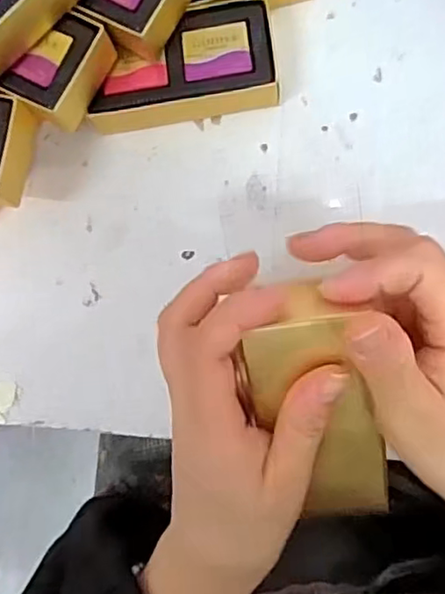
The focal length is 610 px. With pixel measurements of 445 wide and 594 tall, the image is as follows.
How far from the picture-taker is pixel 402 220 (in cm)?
35.7

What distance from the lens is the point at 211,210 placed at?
37.0cm

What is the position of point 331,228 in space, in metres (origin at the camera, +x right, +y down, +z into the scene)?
(0.045, -0.029, 0.255)

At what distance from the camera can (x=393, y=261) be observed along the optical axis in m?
0.226

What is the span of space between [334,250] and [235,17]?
0.180 meters

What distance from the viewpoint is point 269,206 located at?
36.8 centimetres

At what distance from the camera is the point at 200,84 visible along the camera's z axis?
1.158ft

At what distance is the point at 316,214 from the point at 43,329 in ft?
0.594

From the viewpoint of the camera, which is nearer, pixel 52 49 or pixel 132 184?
pixel 52 49

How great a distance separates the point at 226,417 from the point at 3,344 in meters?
0.197

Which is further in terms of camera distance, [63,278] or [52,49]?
[63,278]

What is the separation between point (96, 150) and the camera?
381 millimetres

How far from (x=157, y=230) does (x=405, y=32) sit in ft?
0.636

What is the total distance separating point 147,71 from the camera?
0.356 meters

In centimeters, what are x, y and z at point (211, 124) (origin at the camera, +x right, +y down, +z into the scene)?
(-0.7, -10.8, 37.7)

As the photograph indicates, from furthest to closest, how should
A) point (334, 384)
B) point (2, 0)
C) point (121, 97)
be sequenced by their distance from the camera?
1. point (121, 97)
2. point (2, 0)
3. point (334, 384)

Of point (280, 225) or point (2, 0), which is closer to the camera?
point (2, 0)

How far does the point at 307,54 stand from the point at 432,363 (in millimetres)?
228

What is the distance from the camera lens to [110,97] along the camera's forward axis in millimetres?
357

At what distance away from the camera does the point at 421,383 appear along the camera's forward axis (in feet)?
0.740

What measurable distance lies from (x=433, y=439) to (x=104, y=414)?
0.199 meters

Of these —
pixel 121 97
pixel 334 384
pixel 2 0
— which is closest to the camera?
pixel 334 384

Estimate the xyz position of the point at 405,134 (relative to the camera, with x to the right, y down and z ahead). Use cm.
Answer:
(10.8, -9.7, 36.4)
